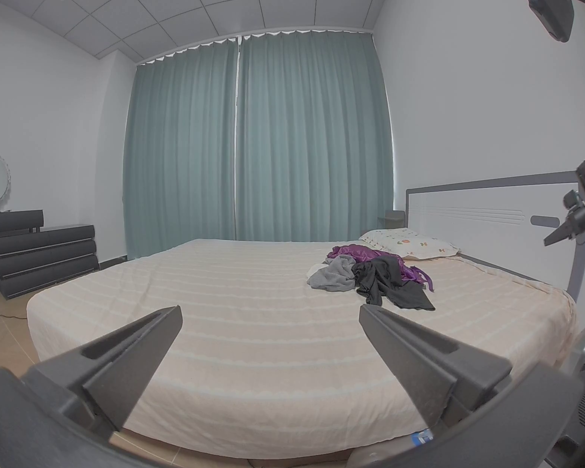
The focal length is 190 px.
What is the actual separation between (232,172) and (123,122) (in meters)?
1.817

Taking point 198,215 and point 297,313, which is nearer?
point 297,313

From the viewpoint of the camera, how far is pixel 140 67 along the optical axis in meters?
1.669

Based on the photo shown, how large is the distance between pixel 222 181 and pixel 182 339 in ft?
5.839

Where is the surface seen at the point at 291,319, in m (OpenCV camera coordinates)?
(-0.001, 0.248, 0.540)

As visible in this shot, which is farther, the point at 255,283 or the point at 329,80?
the point at 329,80

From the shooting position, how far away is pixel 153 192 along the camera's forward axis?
6.382ft

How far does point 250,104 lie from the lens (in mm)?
1786

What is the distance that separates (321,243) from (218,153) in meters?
1.406

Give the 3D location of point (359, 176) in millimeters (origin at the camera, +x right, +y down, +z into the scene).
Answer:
(698, -578, 1915)

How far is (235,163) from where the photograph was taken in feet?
6.170

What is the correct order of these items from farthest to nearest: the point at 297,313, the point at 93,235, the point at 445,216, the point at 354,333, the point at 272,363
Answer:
the point at 93,235, the point at 445,216, the point at 297,313, the point at 354,333, the point at 272,363

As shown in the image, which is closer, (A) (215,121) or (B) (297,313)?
(B) (297,313)

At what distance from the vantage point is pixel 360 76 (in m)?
1.723

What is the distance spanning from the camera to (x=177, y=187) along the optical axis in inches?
75.89

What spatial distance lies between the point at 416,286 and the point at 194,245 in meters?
1.455

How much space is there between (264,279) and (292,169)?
1.365 metres

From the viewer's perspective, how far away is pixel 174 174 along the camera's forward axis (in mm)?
1907

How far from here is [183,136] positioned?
1.838m

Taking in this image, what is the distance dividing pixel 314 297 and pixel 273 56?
2.493 meters

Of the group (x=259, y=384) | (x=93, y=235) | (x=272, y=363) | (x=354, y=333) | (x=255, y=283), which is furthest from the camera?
(x=93, y=235)

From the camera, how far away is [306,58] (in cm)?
169.4

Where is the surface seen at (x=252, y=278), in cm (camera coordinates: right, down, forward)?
(-17.5, 19.7, 83.4)
